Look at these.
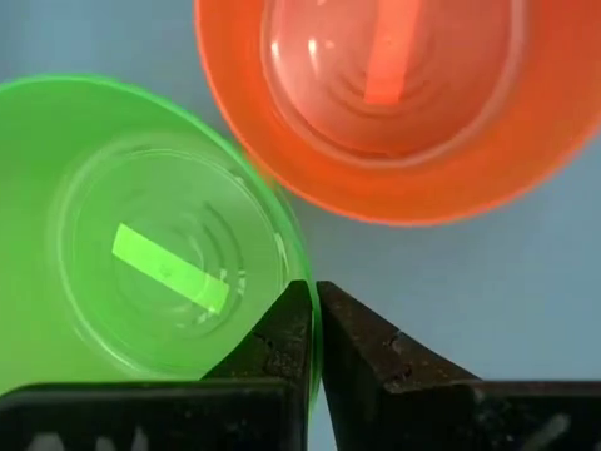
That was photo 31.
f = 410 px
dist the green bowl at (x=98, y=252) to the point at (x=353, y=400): 0.117 m
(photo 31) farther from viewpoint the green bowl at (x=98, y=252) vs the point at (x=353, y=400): The green bowl at (x=98, y=252)
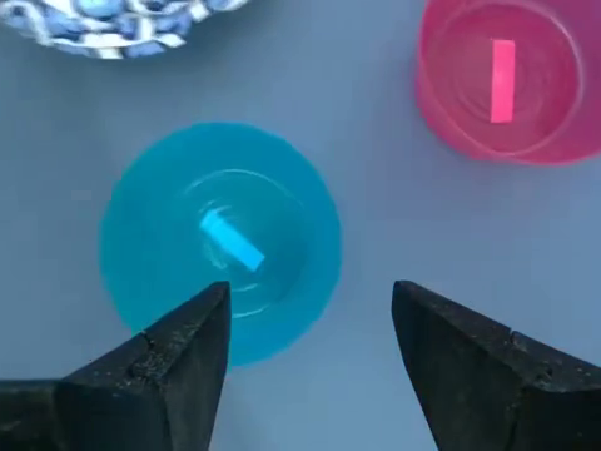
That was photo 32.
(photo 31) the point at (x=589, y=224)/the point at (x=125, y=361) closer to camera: The point at (x=125, y=361)
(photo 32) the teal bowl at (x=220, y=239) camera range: 0.249 m
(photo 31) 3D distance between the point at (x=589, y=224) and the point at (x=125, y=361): 0.214 m
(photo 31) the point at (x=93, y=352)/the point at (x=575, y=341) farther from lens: The point at (x=575, y=341)
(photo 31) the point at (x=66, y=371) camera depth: 0.143 m
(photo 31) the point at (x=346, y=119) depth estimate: 0.165 m
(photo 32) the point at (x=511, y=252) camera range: 0.262 m
